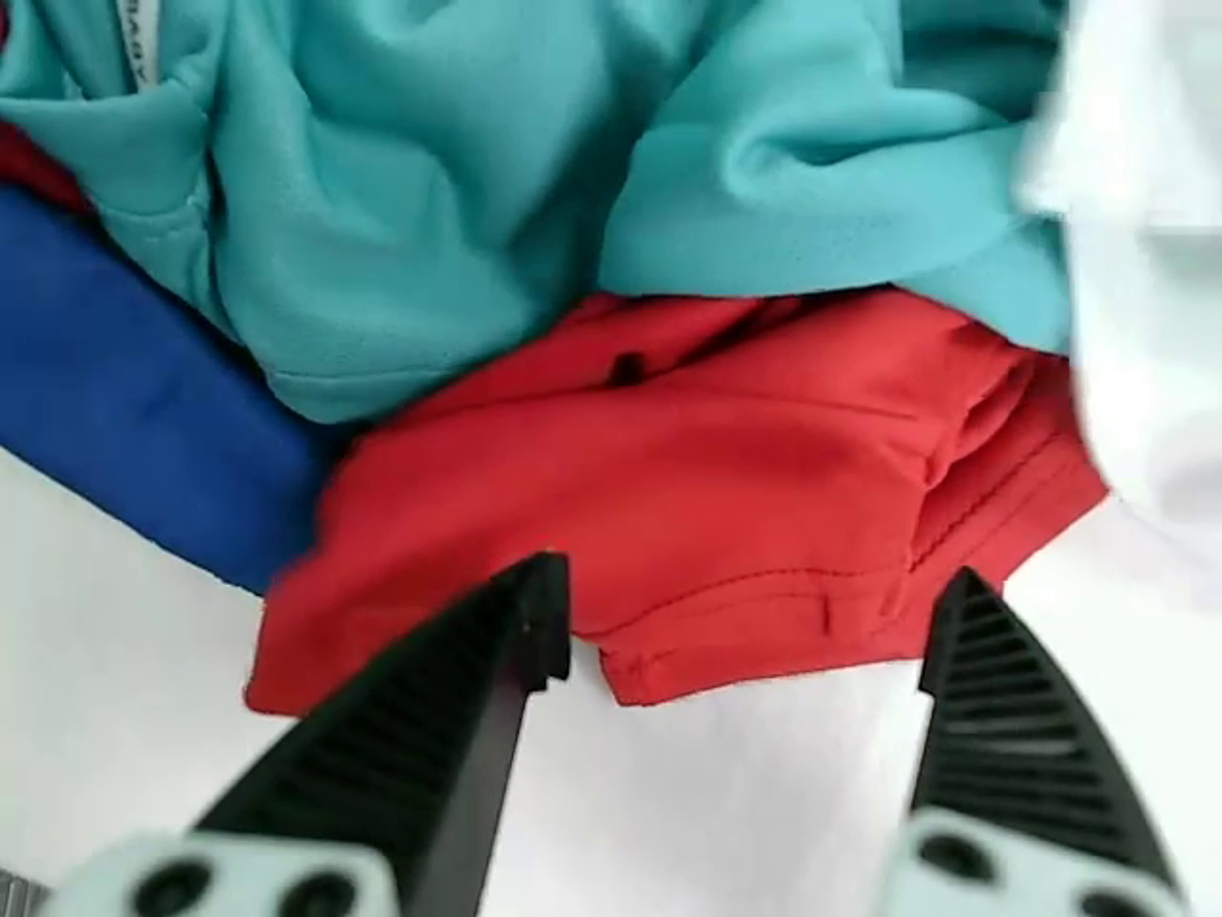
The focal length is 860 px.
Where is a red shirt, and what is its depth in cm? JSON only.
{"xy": [726, 459], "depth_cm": 13.6}
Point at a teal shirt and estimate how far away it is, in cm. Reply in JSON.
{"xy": [478, 172], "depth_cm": 14.5}
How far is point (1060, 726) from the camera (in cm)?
9.2
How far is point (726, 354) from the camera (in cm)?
13.5
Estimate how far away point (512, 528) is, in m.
0.134
